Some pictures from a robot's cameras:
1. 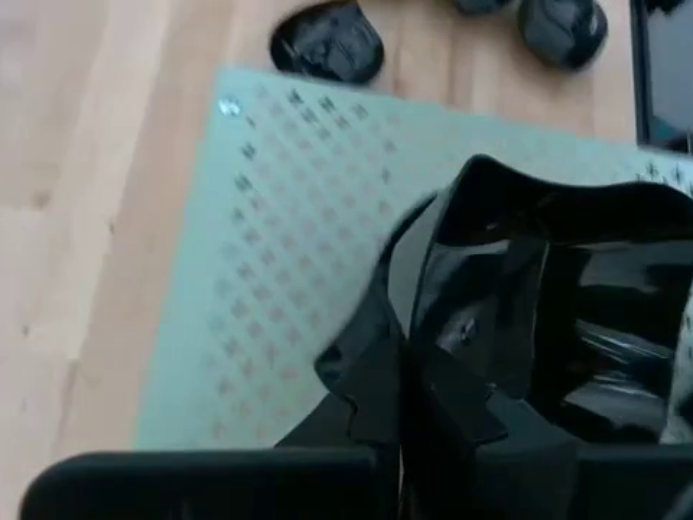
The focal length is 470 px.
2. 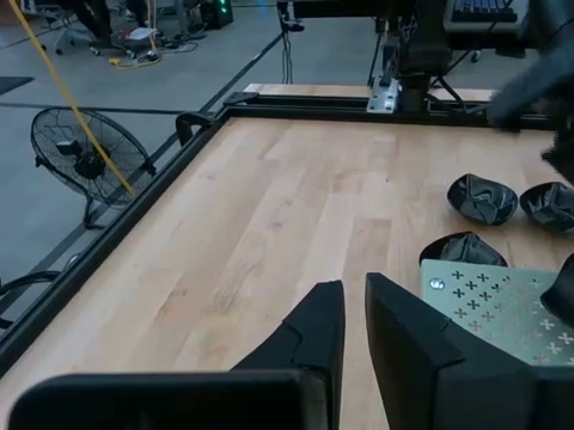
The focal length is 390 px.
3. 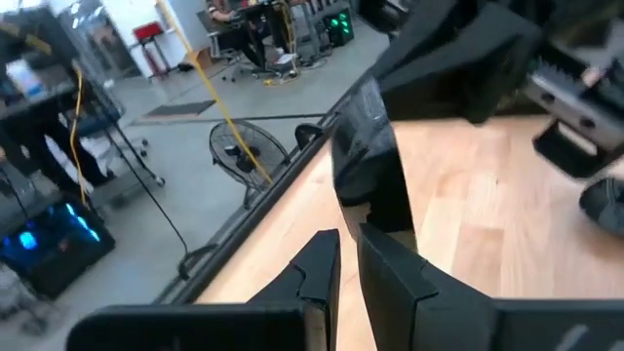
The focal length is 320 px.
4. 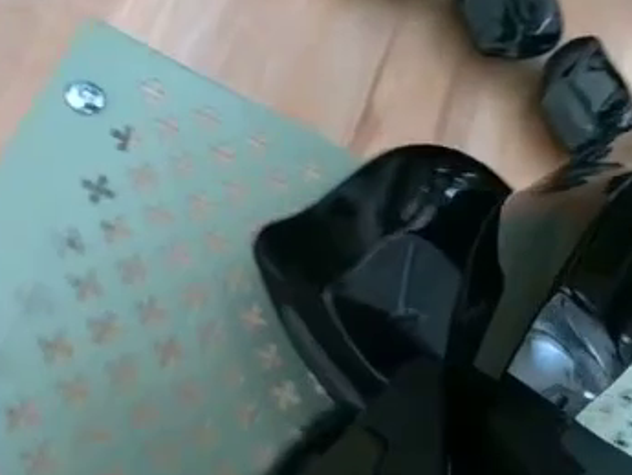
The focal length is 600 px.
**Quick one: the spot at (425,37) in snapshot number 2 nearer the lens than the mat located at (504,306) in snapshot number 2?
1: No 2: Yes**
1

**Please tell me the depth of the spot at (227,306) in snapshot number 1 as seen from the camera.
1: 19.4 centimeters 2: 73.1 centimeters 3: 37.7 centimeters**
1

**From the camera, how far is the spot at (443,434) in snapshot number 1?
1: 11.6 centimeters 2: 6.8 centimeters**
2

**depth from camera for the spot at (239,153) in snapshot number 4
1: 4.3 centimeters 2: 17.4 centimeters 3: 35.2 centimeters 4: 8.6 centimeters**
2

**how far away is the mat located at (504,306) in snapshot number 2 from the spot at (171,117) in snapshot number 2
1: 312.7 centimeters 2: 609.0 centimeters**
1

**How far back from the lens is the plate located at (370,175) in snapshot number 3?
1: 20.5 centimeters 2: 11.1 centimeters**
2

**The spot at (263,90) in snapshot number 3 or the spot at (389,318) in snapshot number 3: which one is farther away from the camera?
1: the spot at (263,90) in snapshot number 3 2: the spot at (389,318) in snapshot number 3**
1

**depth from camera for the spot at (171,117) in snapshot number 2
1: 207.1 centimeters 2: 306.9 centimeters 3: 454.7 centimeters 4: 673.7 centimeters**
2

